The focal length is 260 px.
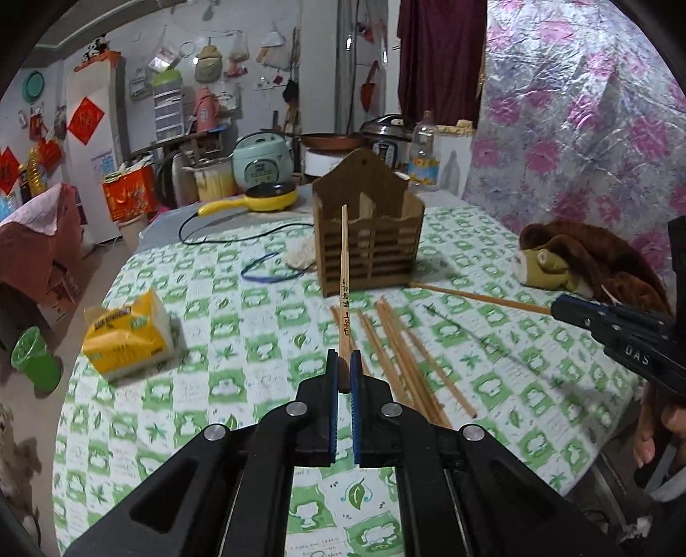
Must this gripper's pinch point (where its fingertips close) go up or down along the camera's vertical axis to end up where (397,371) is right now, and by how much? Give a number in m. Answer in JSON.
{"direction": "down", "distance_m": 0.054}

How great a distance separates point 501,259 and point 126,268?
32.06 inches

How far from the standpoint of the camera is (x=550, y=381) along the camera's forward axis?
0.249 meters

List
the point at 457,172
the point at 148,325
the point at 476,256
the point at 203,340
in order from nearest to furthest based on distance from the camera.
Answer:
1. the point at 148,325
2. the point at 203,340
3. the point at 476,256
4. the point at 457,172

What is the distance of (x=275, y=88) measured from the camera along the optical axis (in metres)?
1.737

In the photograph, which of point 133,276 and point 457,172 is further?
point 457,172

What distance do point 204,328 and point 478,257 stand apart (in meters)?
0.498

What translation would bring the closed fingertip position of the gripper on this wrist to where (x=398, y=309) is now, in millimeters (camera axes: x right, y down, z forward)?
(76, -10, 230)

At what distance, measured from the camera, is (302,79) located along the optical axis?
64.51 inches

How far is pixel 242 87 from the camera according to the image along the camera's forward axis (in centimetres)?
162.9

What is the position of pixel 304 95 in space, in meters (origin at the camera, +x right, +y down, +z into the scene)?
(-0.336, -1.640, 1.739)

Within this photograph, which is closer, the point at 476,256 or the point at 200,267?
the point at 200,267

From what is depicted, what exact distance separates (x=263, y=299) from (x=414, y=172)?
2.345ft

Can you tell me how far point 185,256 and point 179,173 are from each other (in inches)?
21.70

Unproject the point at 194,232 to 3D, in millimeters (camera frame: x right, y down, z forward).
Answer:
(-371, -148, 563)

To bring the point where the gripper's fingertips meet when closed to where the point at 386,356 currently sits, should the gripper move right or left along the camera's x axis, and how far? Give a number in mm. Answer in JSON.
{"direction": "right", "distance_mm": 48}

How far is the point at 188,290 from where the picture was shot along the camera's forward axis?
14.92 inches

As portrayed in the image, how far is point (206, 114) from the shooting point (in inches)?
56.18

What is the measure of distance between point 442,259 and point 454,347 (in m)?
0.209

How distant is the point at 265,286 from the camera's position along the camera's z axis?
39.1 centimetres

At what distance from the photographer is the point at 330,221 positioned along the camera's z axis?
313 millimetres

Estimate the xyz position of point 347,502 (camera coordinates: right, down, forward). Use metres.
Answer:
(0.002, 0.176, 0.168)

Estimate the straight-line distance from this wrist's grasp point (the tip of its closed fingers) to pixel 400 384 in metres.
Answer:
0.159

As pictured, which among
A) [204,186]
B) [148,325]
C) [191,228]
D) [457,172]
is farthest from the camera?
[457,172]

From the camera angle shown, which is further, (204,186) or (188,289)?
(204,186)

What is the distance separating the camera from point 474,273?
1.417 feet

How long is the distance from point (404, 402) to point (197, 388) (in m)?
0.226
